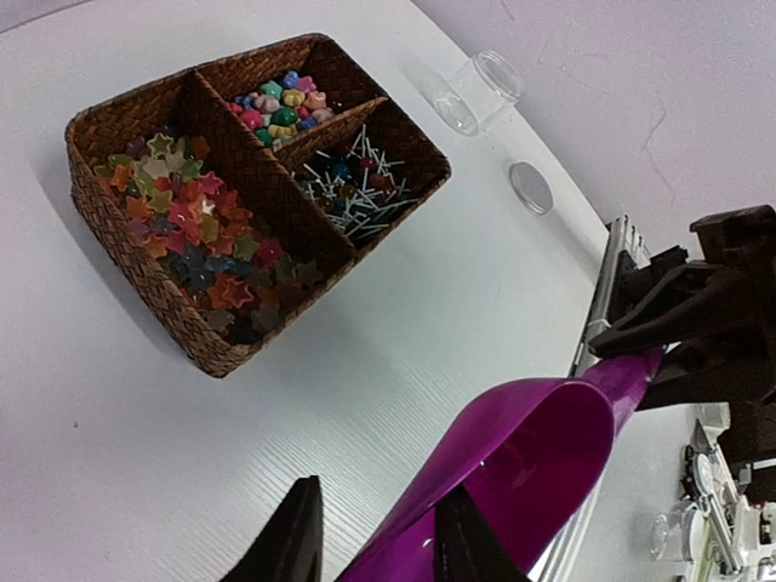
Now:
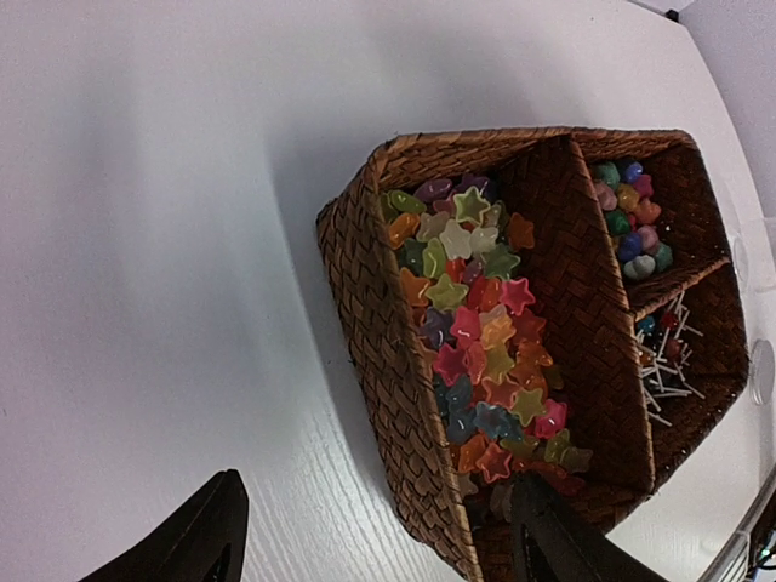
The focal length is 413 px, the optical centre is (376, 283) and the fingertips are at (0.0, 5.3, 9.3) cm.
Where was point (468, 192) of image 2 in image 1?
[156, 137]
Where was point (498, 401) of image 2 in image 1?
[222, 252]
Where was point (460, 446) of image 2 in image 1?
[205, 291]
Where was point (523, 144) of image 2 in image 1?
[173, 91]
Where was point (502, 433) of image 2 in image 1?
[231, 270]
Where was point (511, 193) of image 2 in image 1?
[188, 126]
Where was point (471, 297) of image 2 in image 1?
[180, 197]
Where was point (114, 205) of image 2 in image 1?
out of view
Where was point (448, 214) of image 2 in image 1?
[147, 155]
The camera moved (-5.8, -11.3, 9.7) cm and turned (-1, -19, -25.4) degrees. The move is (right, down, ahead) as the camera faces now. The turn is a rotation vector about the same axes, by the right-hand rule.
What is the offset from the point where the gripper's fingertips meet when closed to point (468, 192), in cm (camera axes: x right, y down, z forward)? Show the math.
In image 1: (156, 137)
Lens distortion: too large to triangulate
Estimated depth ≈ 20.9 cm
Right of the camera ≈ 4.8 cm
Down from the camera ≈ -4.8 cm
Offset = (right, down, depth) − fingertips = (4.8, -4.8, 20.9) − (0.0, 5.3, 9.3) = (4.8, -10.1, 11.6) cm
Is that point where the fingertips would close? no
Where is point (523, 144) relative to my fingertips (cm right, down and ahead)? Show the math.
In image 1: (173, 91)
Lens distortion: too large to triangulate
Estimated depth ≈ 18.3 cm
Right of the camera ≈ 7.1 cm
Down from the camera ≈ -6.7 cm
Offset = (right, down, depth) − fingertips = (7.1, -6.7, 18.3) − (0.0, 5.3, 9.3) = (7.1, -12.0, 9.0) cm
Is that point where the fingertips would close? no
